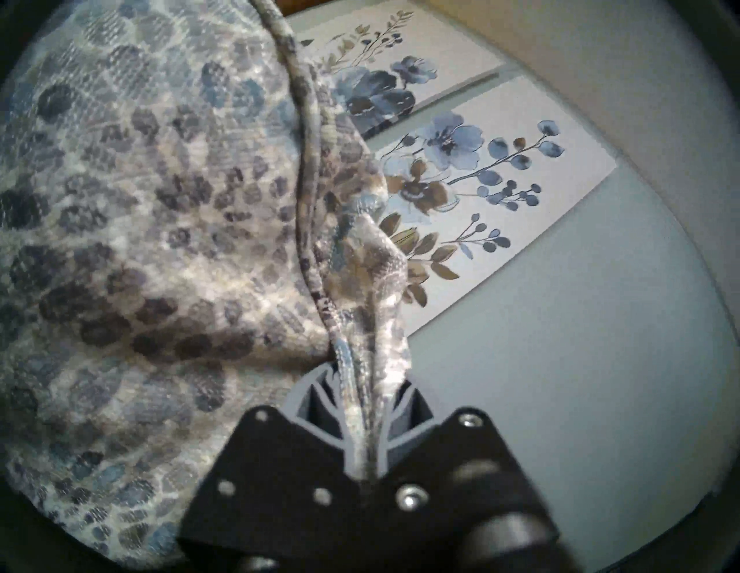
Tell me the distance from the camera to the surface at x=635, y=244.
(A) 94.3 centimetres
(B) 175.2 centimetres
(A)
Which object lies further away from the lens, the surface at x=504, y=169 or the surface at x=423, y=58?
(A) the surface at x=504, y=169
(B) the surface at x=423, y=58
(B)
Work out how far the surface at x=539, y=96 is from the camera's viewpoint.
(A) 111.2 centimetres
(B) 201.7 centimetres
(A)
